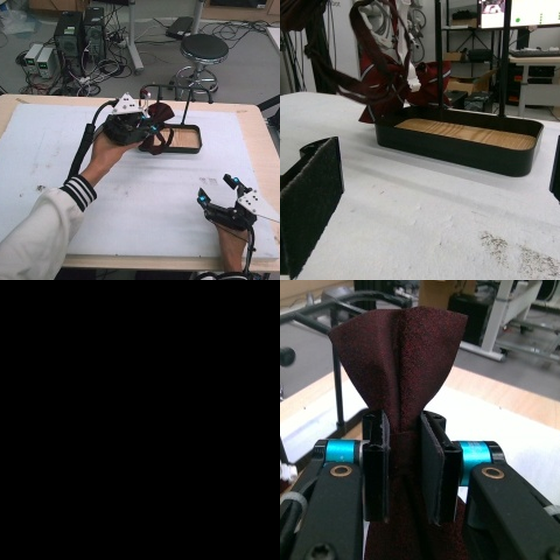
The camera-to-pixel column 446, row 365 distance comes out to 0.10 meters.
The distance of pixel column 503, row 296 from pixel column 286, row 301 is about 2.07 meters.
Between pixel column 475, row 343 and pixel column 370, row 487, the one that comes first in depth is pixel column 370, row 487.
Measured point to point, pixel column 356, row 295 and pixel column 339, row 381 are 0.09 meters apart.
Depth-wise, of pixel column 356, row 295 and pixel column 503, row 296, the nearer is pixel column 356, row 295.
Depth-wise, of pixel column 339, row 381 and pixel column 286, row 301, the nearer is pixel column 339, row 381.
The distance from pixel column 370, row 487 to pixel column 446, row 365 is 0.05 meters.
